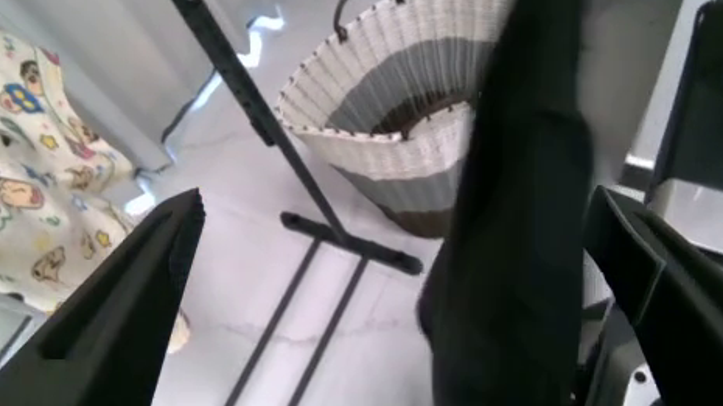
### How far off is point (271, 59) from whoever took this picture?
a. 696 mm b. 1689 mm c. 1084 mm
b.

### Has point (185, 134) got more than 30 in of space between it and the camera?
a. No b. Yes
b.

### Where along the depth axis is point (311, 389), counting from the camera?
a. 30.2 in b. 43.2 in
b.

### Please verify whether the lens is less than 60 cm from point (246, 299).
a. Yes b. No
b.

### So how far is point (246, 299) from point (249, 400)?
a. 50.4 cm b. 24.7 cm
b.

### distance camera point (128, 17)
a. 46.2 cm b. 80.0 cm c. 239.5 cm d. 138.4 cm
d.

